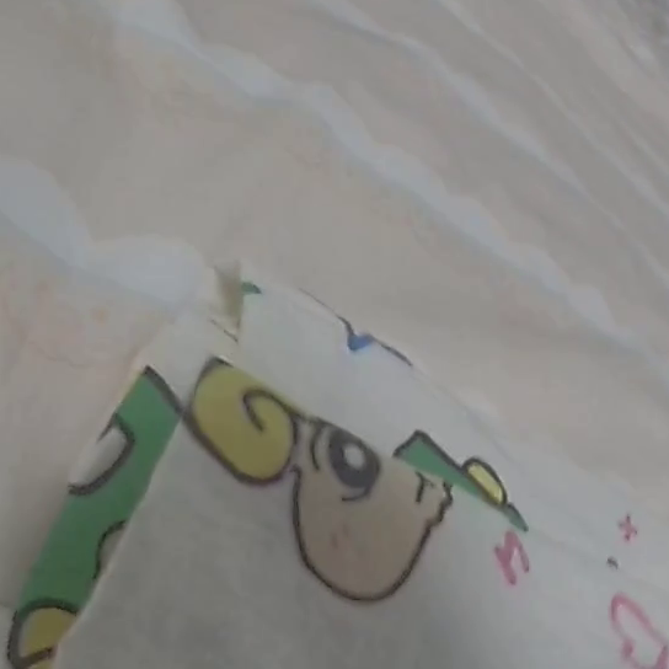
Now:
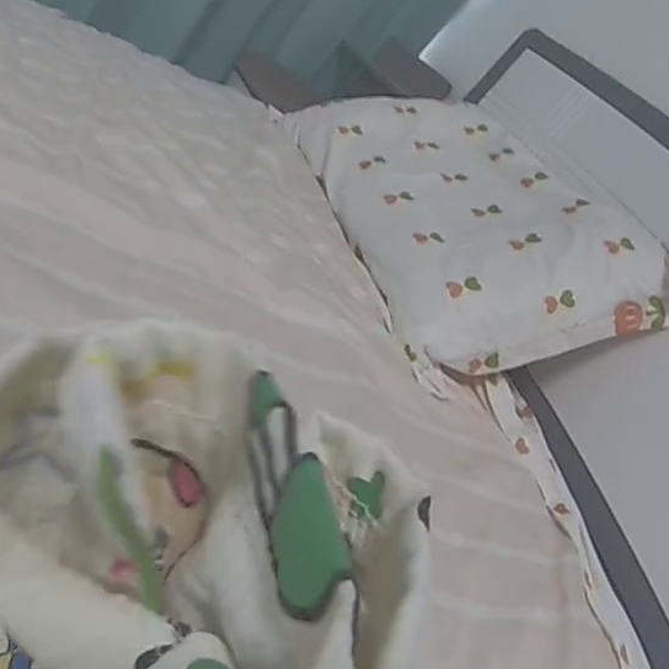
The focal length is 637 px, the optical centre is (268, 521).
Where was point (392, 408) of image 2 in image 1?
out of view
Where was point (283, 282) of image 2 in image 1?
out of view
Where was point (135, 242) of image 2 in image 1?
[623, 77]
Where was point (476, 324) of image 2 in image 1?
out of view
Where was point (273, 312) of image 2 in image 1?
out of view
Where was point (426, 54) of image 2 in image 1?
out of view
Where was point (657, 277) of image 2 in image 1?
out of view
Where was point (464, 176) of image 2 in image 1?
out of view
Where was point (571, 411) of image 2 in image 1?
out of view
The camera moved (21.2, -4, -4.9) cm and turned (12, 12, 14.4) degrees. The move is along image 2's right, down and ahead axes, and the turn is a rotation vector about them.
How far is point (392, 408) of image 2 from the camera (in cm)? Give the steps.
In image 1: out of view, so can't triangulate
Depth by eye: about 63.2 cm
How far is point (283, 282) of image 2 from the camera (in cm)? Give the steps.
In image 1: out of view, so can't triangulate
Depth by eye: about 64.2 cm
